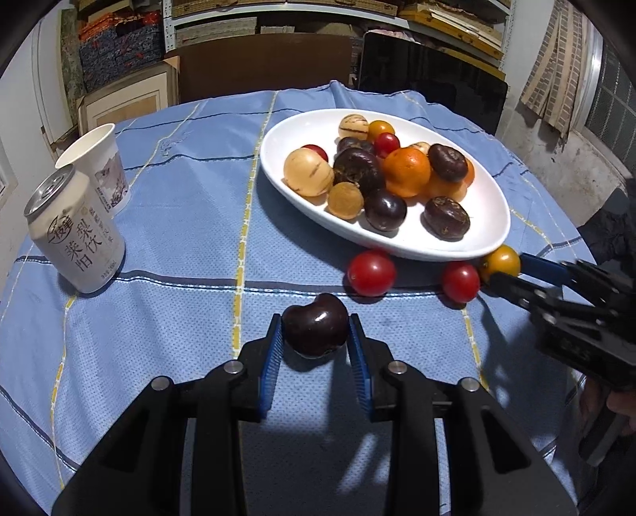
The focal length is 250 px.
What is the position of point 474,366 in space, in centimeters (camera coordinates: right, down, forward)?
(10.8, 7.1, 12.8)

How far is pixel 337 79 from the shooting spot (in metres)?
0.948

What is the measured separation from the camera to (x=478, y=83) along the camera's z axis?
3.288 ft

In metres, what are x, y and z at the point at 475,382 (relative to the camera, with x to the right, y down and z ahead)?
(0.055, 0.041, 0.062)

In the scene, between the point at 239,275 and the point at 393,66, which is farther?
the point at 393,66

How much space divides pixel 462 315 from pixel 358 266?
90 millimetres

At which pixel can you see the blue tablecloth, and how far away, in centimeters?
(179, 238), 17.4 centimeters

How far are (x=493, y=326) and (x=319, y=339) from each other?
0.144 meters

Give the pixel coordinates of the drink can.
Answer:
(76, 234)

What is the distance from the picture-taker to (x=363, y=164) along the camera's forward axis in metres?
0.176

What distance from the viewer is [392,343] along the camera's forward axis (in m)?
0.138

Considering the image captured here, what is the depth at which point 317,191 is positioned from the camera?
0.583 feet

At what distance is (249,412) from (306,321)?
5.0cm

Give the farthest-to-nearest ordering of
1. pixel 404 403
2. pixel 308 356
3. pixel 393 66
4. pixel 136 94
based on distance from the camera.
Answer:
pixel 393 66 > pixel 136 94 > pixel 308 356 > pixel 404 403

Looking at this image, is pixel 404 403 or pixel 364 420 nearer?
pixel 404 403

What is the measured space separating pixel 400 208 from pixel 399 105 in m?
0.399

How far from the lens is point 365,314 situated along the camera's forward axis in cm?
14.8

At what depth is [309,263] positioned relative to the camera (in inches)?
6.60

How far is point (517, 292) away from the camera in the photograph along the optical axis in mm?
121

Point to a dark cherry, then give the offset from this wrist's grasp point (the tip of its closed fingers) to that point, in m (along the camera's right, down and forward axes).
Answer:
[315, 324], offset (0.001, -0.007, -0.026)
